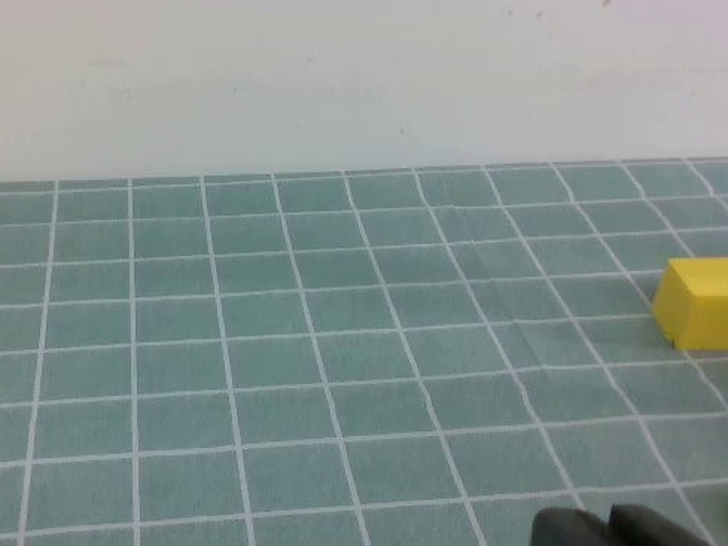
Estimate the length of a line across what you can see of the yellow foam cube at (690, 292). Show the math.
Real size: about 4.8 cm
Opposite edges: (690, 259), (690, 348)
Apparent size = 348 - 259 = 89 px
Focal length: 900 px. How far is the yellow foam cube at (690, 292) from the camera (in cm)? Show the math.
Distance from the camera = focal length * real size / apparent size = 900 * 4.8 / 89 = 48.5 cm
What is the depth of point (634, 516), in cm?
11.0
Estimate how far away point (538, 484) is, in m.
0.415
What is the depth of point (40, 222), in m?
0.587
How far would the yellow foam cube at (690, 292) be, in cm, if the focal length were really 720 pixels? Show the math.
Distance from the camera = focal length * real size / apparent size = 720 * 4.8 / 89 = 38.8 cm
